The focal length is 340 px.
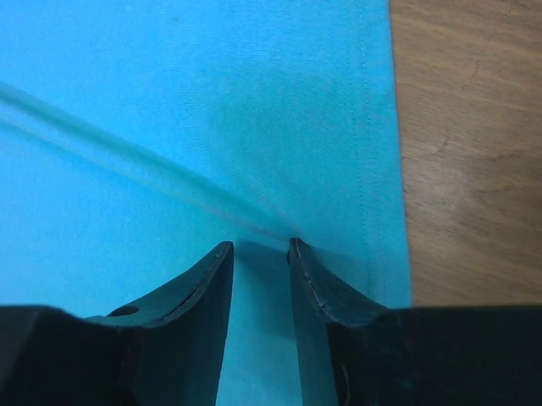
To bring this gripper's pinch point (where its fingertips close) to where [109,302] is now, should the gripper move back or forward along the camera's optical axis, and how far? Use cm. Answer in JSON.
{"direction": "forward", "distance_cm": 3.2}

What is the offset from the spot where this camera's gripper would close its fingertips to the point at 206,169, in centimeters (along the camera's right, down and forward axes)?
(-2.5, -3.6, 0.4)

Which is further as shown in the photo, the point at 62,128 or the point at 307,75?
the point at 62,128

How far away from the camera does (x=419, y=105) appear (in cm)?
13.3

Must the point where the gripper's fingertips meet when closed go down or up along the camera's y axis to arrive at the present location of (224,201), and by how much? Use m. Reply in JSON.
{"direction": "up", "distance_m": 0.021}

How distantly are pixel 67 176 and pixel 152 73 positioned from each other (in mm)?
70

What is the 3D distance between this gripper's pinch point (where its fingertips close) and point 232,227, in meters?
0.02

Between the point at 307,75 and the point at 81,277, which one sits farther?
the point at 81,277

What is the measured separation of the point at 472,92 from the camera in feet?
0.42

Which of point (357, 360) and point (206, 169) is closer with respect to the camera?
point (357, 360)

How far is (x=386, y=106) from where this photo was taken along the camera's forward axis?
0.13 metres

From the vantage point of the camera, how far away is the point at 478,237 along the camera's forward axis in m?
0.13

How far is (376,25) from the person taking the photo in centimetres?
13.0

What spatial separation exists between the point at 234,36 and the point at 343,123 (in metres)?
0.06

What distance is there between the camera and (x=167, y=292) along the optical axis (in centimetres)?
8.8

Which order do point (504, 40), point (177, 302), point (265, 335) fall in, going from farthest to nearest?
1. point (265, 335)
2. point (504, 40)
3. point (177, 302)

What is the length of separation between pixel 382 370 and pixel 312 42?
0.427 feet

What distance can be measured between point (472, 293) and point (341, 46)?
11.5 centimetres

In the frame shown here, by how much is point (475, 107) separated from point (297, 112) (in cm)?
6.9

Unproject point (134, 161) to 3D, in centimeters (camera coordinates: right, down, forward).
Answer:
(-6.6, -2.1, 15.9)

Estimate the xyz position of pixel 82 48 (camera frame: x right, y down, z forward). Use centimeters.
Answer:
(-8.9, -7.4, 15.6)

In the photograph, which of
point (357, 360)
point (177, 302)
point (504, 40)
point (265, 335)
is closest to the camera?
point (357, 360)

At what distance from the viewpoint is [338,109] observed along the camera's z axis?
5.44 inches

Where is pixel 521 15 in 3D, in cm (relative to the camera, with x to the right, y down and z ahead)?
(9.1, -6.9, 12.1)

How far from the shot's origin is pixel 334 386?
6.0cm

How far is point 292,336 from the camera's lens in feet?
0.52

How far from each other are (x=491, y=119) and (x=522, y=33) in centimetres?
3.2
